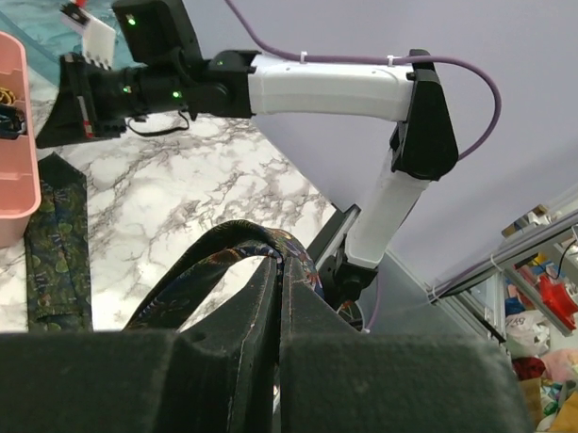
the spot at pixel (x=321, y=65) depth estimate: 0.405 m.
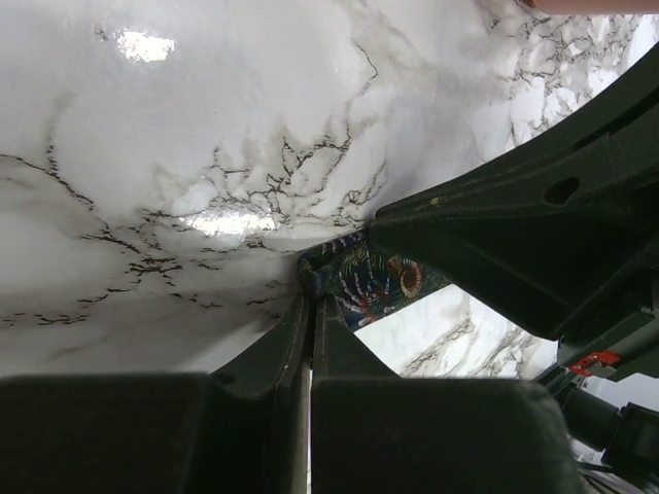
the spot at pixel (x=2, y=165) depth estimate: 0.088 m.
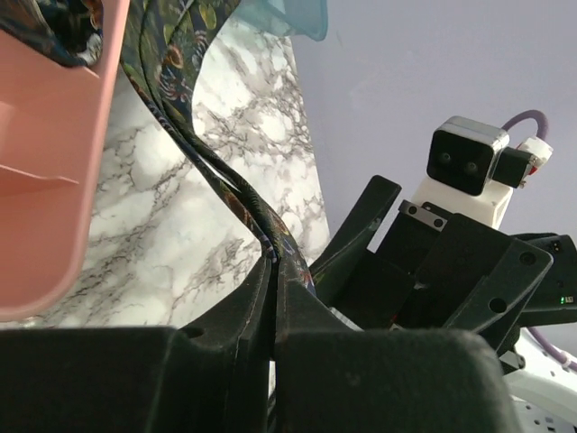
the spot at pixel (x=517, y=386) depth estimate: 0.327 m.
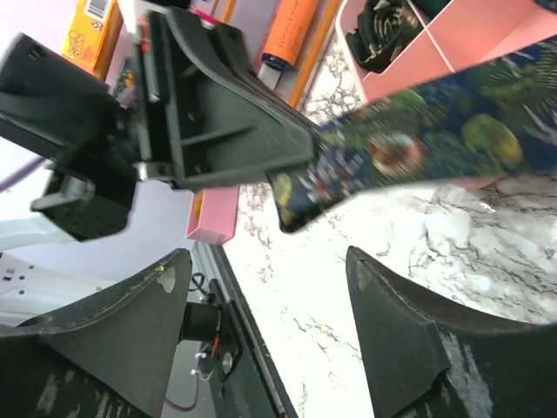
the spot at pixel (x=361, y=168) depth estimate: 0.130 m.
